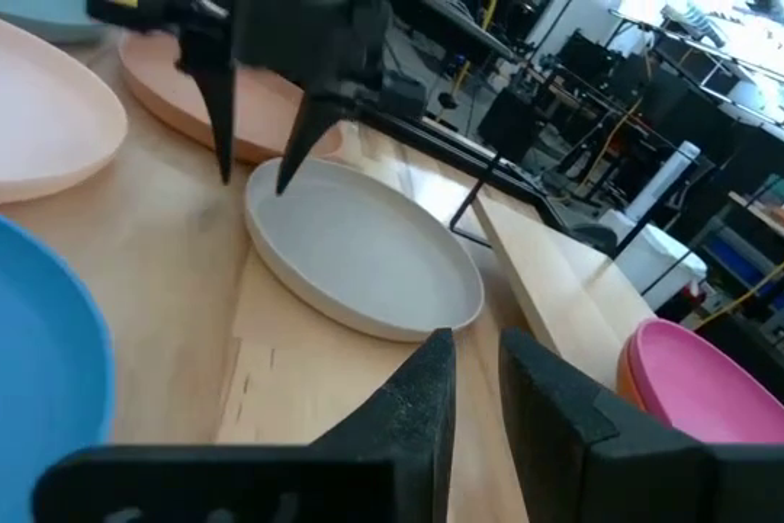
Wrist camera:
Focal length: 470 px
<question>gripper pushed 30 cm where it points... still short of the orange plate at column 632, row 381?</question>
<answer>No.</answer>
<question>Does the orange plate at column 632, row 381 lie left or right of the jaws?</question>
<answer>Right.</answer>
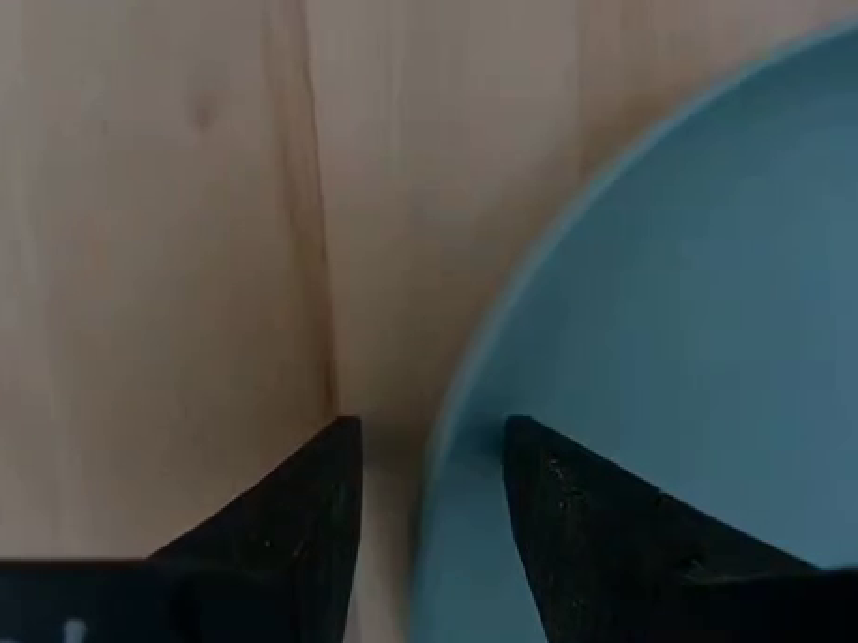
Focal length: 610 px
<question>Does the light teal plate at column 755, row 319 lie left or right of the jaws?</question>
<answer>Right.</answer>
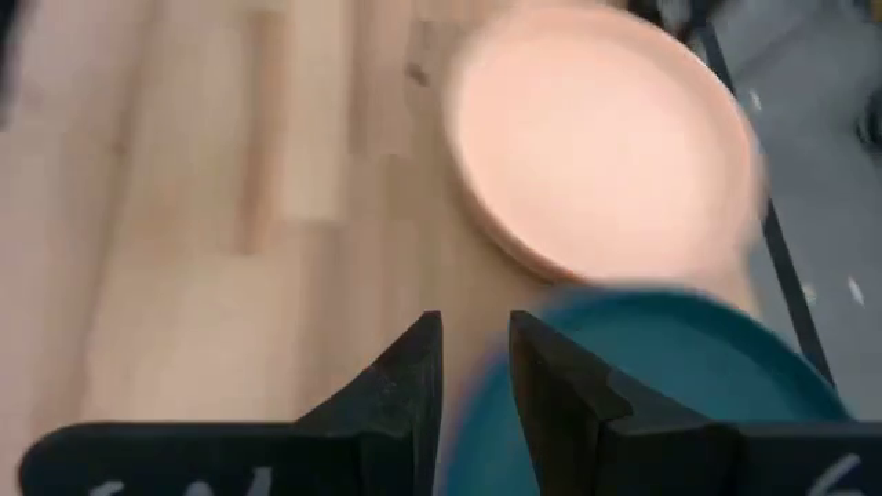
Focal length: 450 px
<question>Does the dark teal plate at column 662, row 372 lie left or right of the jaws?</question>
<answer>Right.</answer>
